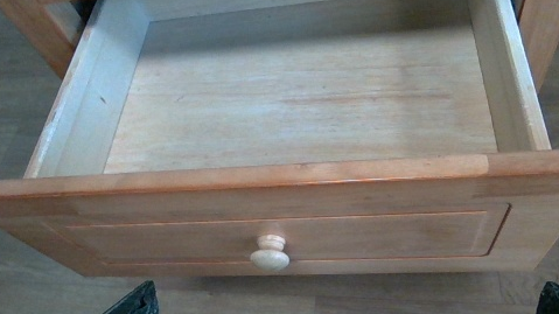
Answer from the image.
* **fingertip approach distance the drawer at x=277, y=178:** 0.140 metres
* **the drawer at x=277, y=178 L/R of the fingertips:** Left
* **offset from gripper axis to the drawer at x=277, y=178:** 0.021 metres left, then 0.048 metres down
